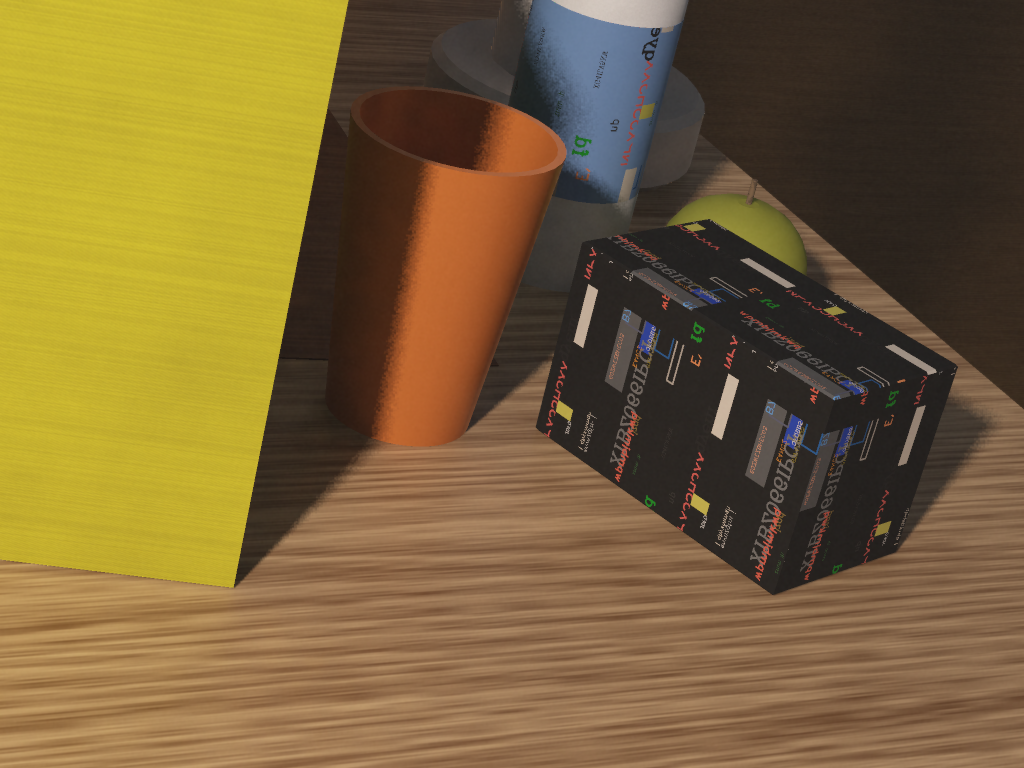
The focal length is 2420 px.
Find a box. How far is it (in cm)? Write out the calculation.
Pixel: (743, 401)
Edge pixels: (567, 304), (910, 506)
Size in the image = √((910 - 567)² + (506 - 304)²) = 398 px
Real size ≈ 13.8 cm
Distance = focal length · real size / size in the image = 2420 · 13.8 / 398 = 83.9 cm
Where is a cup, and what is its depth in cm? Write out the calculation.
Pixel: (431, 255)
Edge pixels: (430, 445), (461, 92)
Size in the image = √((461 - 430)² + (445 - 92)²) = 354 px
Real size ≈ 12.4 cm
Distance = focal length · real size / size in the image = 2420 · 12.4 / 354 = 84.8 cm
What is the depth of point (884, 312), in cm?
103.5
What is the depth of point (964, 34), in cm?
412.7
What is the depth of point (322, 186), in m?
1.022
